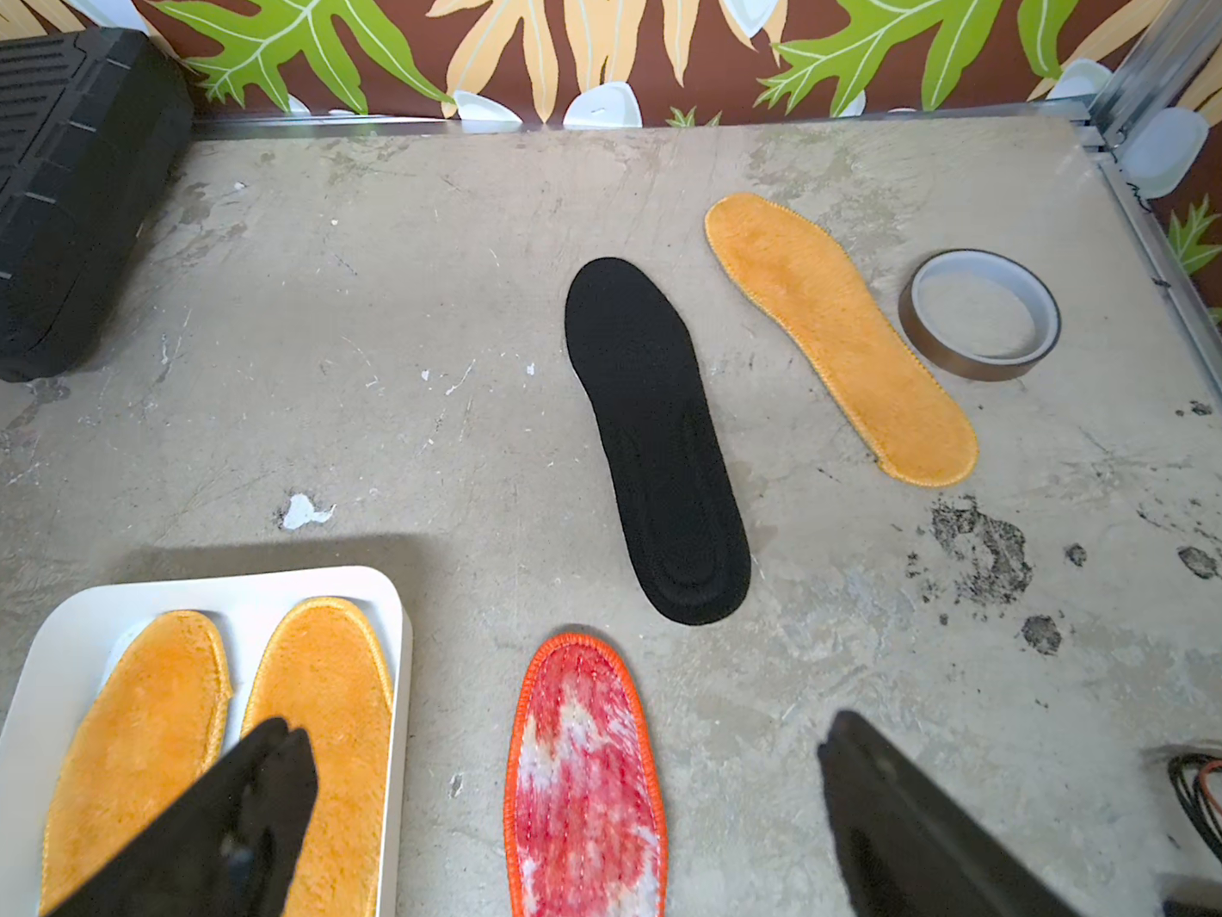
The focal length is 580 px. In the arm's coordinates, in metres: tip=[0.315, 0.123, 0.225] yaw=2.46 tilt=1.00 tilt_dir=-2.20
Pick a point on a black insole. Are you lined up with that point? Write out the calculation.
Black insole: at (658, 438)
Where the gripper would land, going straight down: (592, 773)
Gap right in the image ≈ 0.043 m
Gap up in the image ≈ 0.163 m
Image right, in the arm's axes = (cos(yaw), sin(yaw)) = (cos(2.46), sin(2.46)) = (-0.777, 0.630)
Image up, in the arm's axes = (-sin(yaw), cos(yaw)) = (-0.630, -0.777)
Move = gap right * image right + gap up * image up = 0.043 * (-0.777, 0.630) + 0.163 * (-0.630, -0.777) = (-0.136, -0.100) m
New position = tip + move = (0.315, 0.123) + (-0.136, -0.100) = (0.179, 0.023) m
Length of the move = sqrt((-0.136)^2 + (-0.100)^2) = 0.169 m
Lined up (within 0.02 m)? 0.169 >= 0.02, so no
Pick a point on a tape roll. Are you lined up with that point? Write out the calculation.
Tape roll: at (978, 312)
Where the gripper would land, going straight down: (592, 773)
Gap right in the image ≈ 0.256 m
Gap up in the image ≈ 0.246 m
Image right, in the arm's axes = (cos(yaw), sin(yaw)) = (cos(2.46), sin(2.46)) = (-0.777, 0.630)
Image up, in the arm's axes = (-sin(yaw), cos(yaw)) = (-0.630, -0.777)
Move = gap right * image right + gap up * image up = 0.256 * (-0.777, 0.630) + 0.246 * (-0.630, -0.777) = (-0.354, -0.030) m
New position = tip + move = (0.315, 0.123) + (-0.354, -0.030) = (-0.039, 0.093) m
Length of the move = sqrt((-0.354)^2 + (-0.030)^2) = 0.355 m
Lined up (within 0.02 m)? 0.355 >= 0.02, so no
